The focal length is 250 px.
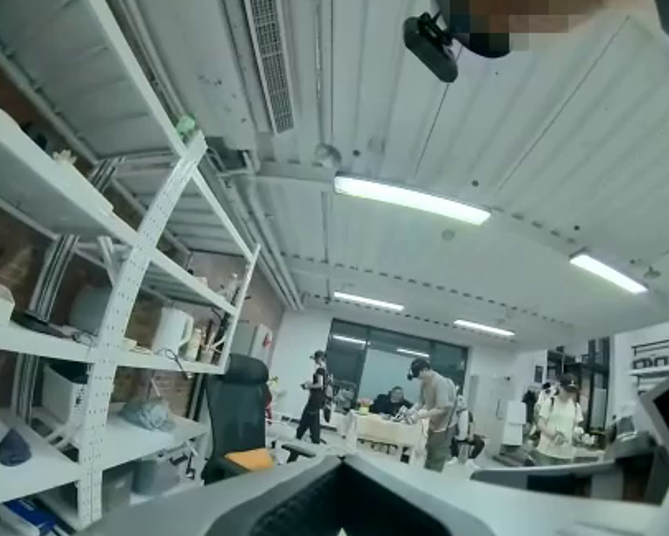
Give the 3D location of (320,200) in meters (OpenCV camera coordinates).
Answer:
(-0.143, -0.705, 2.628)

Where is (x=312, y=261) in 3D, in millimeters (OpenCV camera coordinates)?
(-342, -107, 3895)

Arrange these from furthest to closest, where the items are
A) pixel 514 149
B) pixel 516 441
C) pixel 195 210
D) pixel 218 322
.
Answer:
pixel 516 441 → pixel 218 322 → pixel 514 149 → pixel 195 210

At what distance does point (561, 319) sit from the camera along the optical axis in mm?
3396

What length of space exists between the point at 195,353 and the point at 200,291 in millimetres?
418

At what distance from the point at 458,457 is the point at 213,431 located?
4.202 meters

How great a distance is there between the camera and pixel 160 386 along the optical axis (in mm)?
1639

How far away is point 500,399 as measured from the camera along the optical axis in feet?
13.237

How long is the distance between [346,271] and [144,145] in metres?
3.140

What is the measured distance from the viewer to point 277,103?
1.480 meters

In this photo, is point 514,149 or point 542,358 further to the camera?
point 542,358

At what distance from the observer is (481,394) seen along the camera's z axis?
411.4 cm

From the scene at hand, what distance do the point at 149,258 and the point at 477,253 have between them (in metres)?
3.012

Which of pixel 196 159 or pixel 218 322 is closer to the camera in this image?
pixel 196 159

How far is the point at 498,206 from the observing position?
206.4 cm

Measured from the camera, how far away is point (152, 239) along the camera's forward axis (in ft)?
2.756

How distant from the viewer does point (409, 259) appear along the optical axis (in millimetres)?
3255

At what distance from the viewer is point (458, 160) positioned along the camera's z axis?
1.818 meters

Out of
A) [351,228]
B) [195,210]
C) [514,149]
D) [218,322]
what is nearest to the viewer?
[195,210]

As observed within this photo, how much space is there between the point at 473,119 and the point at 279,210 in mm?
2124

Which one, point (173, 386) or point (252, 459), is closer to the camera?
point (252, 459)

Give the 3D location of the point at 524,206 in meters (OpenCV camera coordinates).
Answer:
(1.662, -0.618, 1.946)

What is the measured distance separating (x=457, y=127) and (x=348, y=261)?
236.0cm
